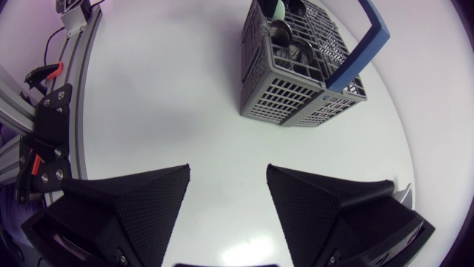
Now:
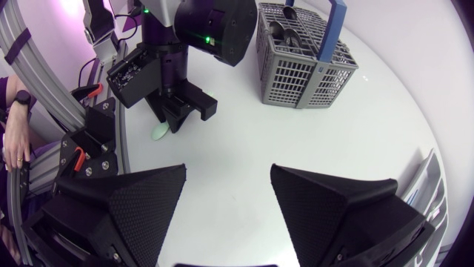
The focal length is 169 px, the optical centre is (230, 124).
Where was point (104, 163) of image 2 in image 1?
[57, 172]
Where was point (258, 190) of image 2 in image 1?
[221, 217]
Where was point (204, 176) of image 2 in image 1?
hidden
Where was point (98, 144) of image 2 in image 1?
[50, 148]
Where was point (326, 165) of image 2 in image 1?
hidden
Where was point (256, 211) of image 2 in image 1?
[217, 238]
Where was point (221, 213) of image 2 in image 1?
[179, 236]
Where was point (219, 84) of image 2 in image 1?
[193, 79]
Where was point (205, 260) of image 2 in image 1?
out of view
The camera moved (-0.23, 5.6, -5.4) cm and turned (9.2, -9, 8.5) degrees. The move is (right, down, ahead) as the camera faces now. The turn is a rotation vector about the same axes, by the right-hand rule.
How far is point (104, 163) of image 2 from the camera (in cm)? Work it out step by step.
Match in image 1: (57, 172)
Lens distortion: too large to triangulate
Estimated depth ≈ 19.6 cm
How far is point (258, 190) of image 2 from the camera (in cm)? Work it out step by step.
Match in image 1: (221, 217)
Lens distortion: too large to triangulate
Estimated depth ≈ 22.8 cm
